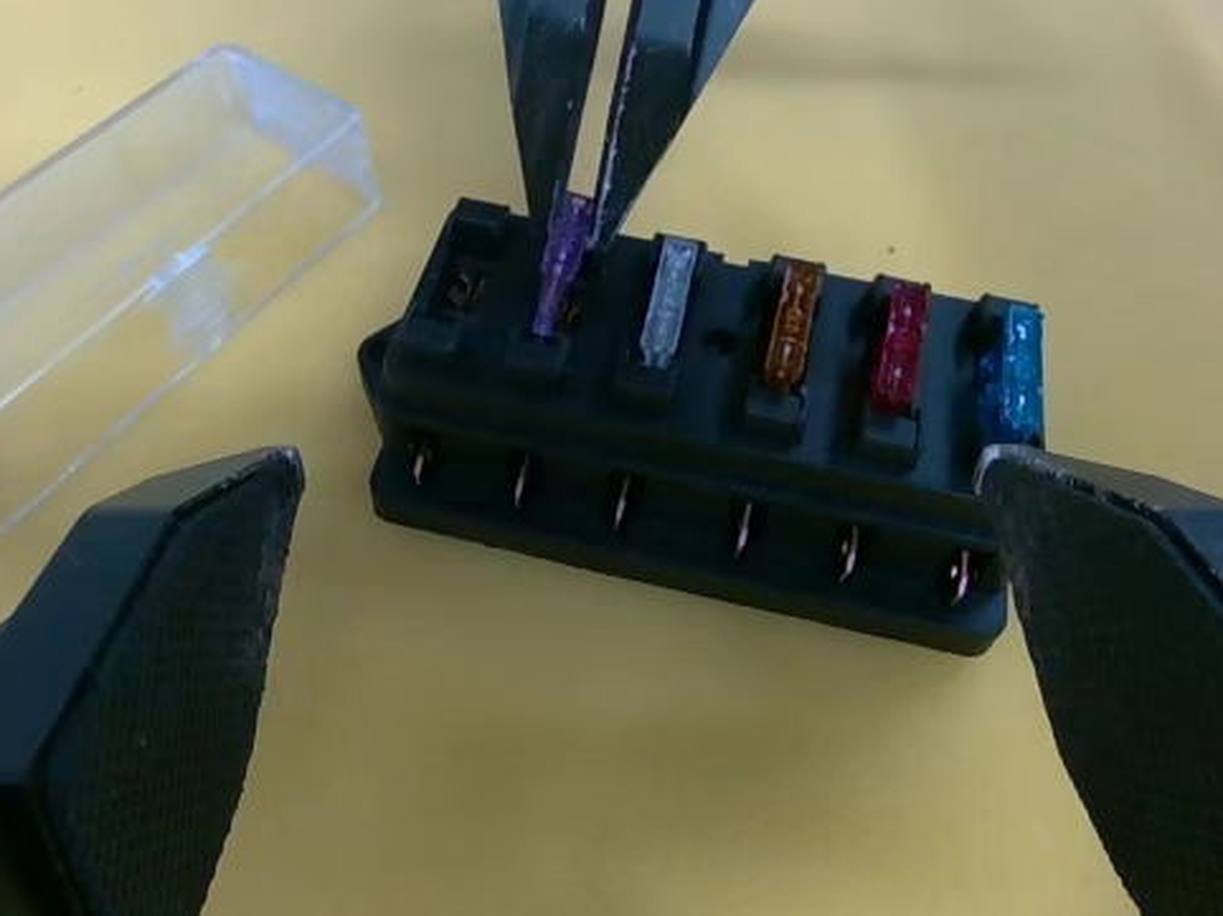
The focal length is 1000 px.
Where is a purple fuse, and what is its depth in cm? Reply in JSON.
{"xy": [572, 227], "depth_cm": 14.3}
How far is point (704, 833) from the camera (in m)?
0.12
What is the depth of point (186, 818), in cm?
7.2
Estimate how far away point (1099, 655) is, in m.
0.08
